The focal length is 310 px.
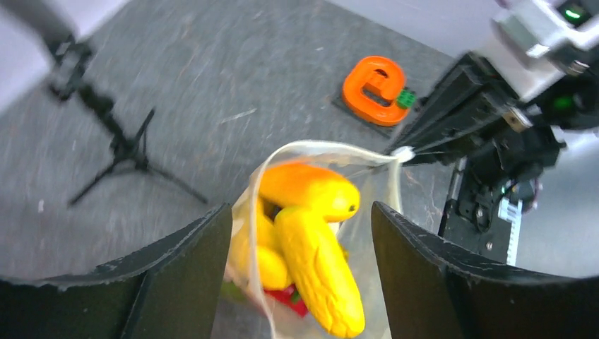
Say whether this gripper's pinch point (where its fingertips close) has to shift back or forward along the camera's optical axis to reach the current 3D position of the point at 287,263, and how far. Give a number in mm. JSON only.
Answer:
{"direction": "forward", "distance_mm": 127}

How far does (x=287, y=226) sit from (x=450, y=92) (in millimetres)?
184

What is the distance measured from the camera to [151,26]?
1.900 ft

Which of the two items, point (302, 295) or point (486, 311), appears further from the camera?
point (302, 295)

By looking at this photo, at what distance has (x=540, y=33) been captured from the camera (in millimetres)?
198

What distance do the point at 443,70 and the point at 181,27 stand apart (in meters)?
0.547

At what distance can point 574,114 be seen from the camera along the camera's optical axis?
0.307 metres

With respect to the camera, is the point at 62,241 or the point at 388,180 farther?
the point at 62,241

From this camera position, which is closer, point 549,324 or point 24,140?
point 549,324

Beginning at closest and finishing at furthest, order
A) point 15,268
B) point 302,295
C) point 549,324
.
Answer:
point 549,324, point 302,295, point 15,268

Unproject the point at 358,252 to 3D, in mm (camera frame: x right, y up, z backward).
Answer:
(83, -125, -467)

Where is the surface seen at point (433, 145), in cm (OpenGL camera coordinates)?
(11.8, 2.2, -27.8)

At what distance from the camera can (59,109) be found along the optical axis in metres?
0.483

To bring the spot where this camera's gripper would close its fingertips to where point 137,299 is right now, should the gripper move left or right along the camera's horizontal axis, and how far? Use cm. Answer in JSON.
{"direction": "left", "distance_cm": 3.4}

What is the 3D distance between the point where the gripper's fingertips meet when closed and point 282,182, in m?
0.156

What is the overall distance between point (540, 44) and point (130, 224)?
491mm

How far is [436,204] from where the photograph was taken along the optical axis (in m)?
0.521

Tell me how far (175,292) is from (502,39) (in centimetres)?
27.7

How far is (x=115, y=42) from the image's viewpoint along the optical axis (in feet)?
1.810

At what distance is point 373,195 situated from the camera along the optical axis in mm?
299

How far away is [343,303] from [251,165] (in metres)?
0.296

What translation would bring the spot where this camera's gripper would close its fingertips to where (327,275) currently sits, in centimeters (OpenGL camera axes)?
(2.1, -7.0, -10.6)

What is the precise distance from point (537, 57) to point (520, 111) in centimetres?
5.5

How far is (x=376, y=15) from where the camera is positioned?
69.7 centimetres

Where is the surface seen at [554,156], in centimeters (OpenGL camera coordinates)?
(35.0, 2.0, -42.2)

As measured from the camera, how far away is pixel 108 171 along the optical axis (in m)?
0.414

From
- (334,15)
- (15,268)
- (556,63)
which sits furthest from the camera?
(334,15)
